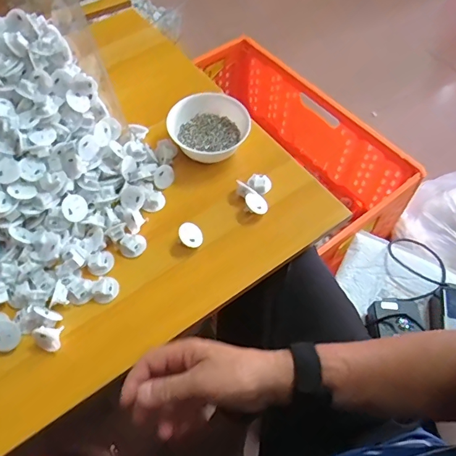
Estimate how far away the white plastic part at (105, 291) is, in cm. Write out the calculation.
Edges: (91, 290), (119, 290)
Actual size: about 3.4 cm
Size in pixels = 119 - 91 = 28 px
Focal length: about 430 px
Depth = focal length * actual size / size in pixels = 430 * 3.4 / 28 = 52.2 cm
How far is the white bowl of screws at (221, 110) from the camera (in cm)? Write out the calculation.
Edges: (165, 127), (251, 127)
Actual size: about 12.5 cm
Size in pixels = 251 - 165 = 86 px
Depth = focal length * actual size / size in pixels = 430 * 12.5 / 86 = 62.5 cm
